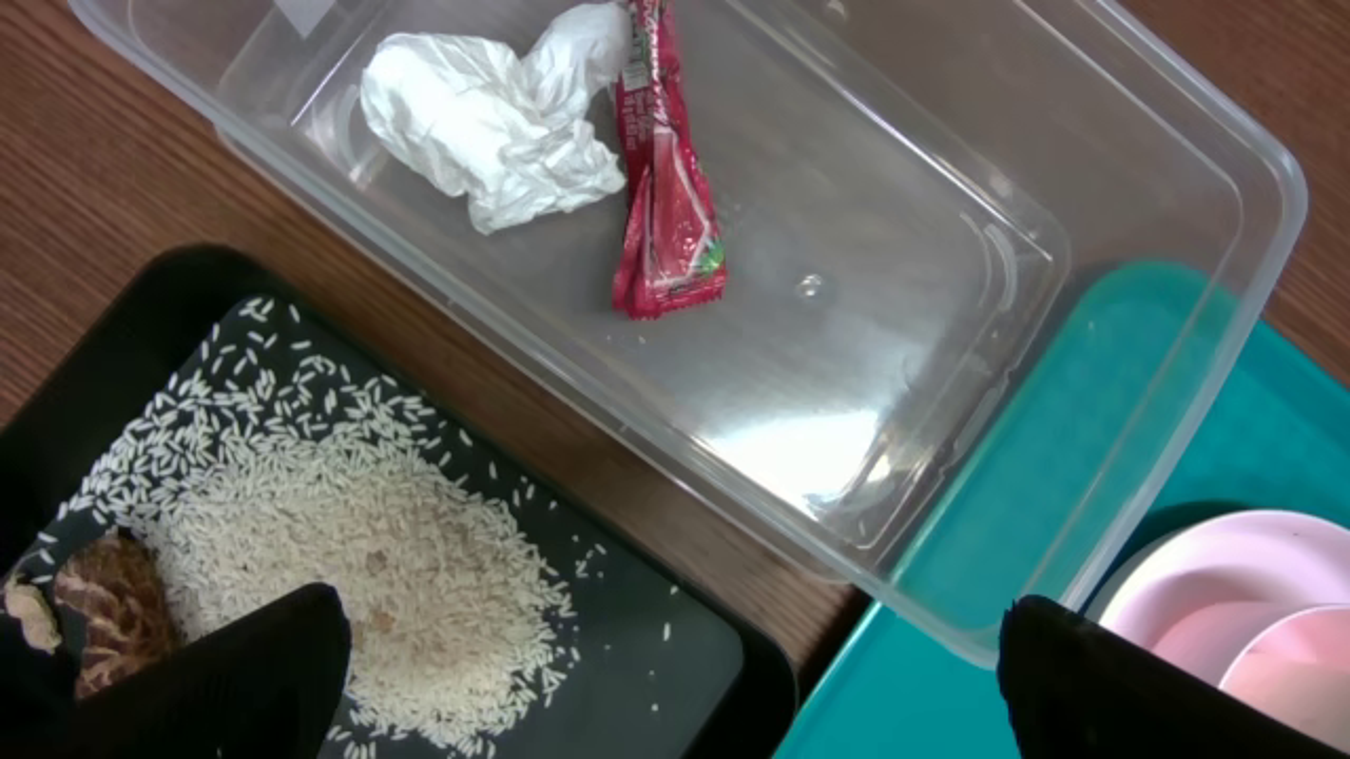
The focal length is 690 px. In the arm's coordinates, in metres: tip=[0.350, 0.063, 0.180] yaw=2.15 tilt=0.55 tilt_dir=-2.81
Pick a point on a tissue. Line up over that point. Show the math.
Tissue: at (475, 112)
Spot straight below the gripper: (606, 496)
Offset right in the image ≈ -0.047 m
Offset up in the image ≈ 0.129 m
Image right, in the arm's axes = (cos(yaw), sin(yaw)) = (cos(2.15), sin(2.15)) = (-0.547, 0.837)
Image up, in the arm's axes = (-sin(yaw), cos(yaw)) = (-0.837, -0.547)
Move = offset right * image right + offset up * image up = -0.047 * (-0.547, 0.837) + 0.129 * (-0.837, -0.547) = (-0.082, -0.110) m
Target = tip + move = (0.350, 0.063) + (-0.082, -0.110) = (0.268, -0.047) m
Distance to move = sqrt((-0.082)^2 + (-0.110)^2) = 0.137 m
Lined up to begin with (within 0.02 m)? 0.137 >= 0.02, so no
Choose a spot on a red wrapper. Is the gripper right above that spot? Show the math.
Red wrapper: at (671, 264)
Spot straight below the gripper: (606, 496)
Offset right in the image ≈ 0.021 m
Offset up in the image ≈ 0.089 m
Image right, in the arm's axes = (cos(yaw), sin(yaw)) = (cos(2.15), sin(2.15)) = (-0.547, 0.837)
Image up, in the arm's axes = (-sin(yaw), cos(yaw)) = (-0.837, -0.547)
Move = offset right * image right + offset up * image up = 0.021 * (-0.547, 0.837) + 0.089 * (-0.837, -0.547) = (-0.086, -0.031) m
Target = tip + move = (0.350, 0.063) + (-0.086, -0.031) = (0.264, 0.032) m
Distance to move = sqrt((-0.086)^2 + (-0.031)^2) = 0.091 m
Lined up (within 0.02 m)? 0.091 >= 0.02, so no
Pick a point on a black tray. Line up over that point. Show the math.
Black tray: at (138, 346)
Spot straight below the gripper: (606, 496)
Offset right in the image ≈ -0.165 m
Offset up in the image ≈ 0.054 m
Image right, in the arm's axes = (cos(yaw), sin(yaw)) = (cos(2.15), sin(2.15)) = (-0.547, 0.837)
Image up, in the arm's axes = (-sin(yaw), cos(yaw)) = (-0.837, -0.547)
Move = offset right * image right + offset up * image up = -0.165 * (-0.547, 0.837) + 0.054 * (-0.837, -0.547) = (0.045, -0.168) m
Target = tip + move = (0.350, 0.063) + (0.045, -0.168) = (0.395, -0.105) m
Distance to move = sqrt(0.045^2 + (-0.168)^2) = 0.174 m
Lined up to begin with (within 0.02 m)? 0.174 >= 0.02, so no
